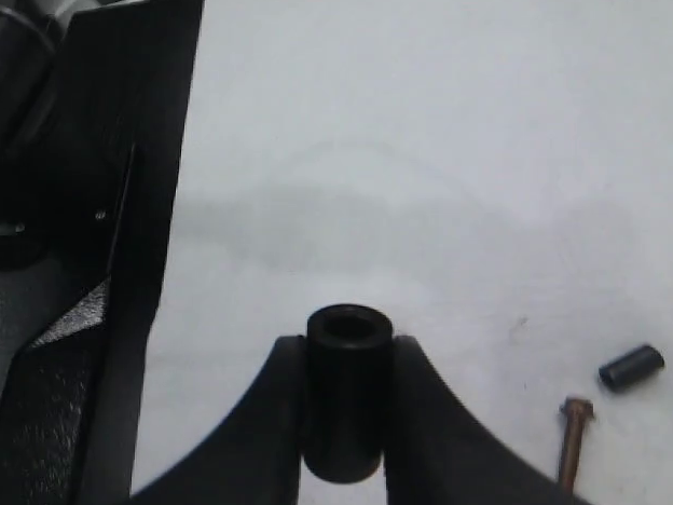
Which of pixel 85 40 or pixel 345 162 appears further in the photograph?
pixel 85 40

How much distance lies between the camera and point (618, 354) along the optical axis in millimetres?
343

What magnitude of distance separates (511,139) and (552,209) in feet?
0.24

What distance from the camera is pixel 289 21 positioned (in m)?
0.54

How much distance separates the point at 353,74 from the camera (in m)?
0.49

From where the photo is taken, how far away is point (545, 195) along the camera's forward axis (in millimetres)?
403

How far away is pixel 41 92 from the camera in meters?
0.37

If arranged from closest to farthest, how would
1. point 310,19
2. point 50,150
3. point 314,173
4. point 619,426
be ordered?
point 619,426, point 50,150, point 314,173, point 310,19

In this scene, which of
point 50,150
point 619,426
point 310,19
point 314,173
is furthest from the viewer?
point 310,19

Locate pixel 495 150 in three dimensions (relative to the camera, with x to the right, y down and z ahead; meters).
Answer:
(0.130, -0.084, 0.429)

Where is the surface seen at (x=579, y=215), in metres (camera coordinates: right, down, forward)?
(0.181, -0.028, 0.392)

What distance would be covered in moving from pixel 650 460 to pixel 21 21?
483 millimetres

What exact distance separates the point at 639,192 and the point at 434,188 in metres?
0.15

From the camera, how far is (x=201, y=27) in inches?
21.74

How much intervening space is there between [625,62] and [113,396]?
0.49 metres

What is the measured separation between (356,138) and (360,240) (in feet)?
0.33

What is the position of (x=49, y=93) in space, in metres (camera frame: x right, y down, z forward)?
(-0.202, -0.112, 0.375)

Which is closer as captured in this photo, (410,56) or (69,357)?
(69,357)

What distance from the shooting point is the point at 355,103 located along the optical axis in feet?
1.56

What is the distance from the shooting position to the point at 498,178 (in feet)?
1.37

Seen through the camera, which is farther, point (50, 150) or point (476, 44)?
point (476, 44)

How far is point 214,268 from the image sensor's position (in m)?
0.42

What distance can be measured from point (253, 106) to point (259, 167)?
73 millimetres
